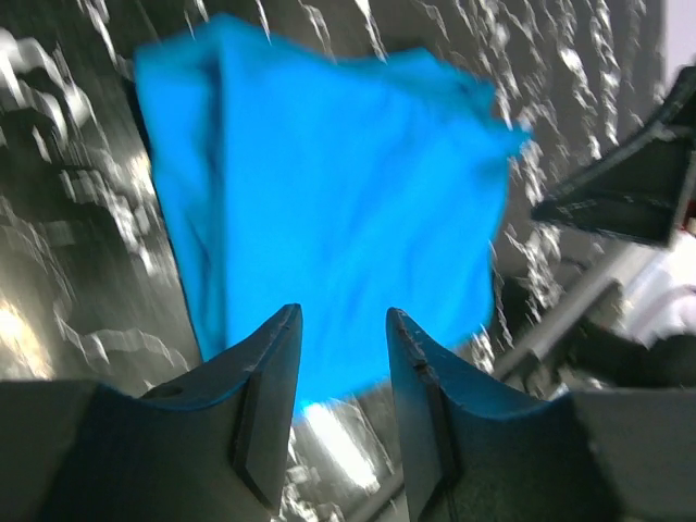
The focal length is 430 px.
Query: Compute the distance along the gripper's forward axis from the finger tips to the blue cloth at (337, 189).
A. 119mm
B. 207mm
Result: A. 119mm
